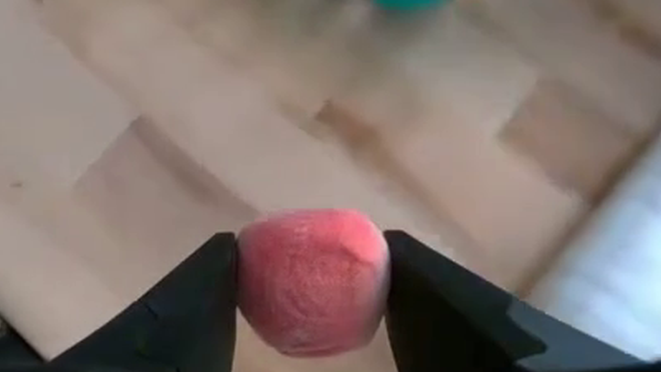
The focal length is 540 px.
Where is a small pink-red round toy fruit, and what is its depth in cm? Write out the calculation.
Position in the image: (311, 283)
Opposite edges: (313, 210), (313, 357)
Apparent size = 357 − 210 = 147 px
Physical size ≈ 2.8 cm
Distance = focal length × physical size / apparent size = 540 × 2.8 / 147 = 10.3 cm
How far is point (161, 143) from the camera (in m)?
0.22
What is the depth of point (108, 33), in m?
0.23
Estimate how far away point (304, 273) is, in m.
0.09
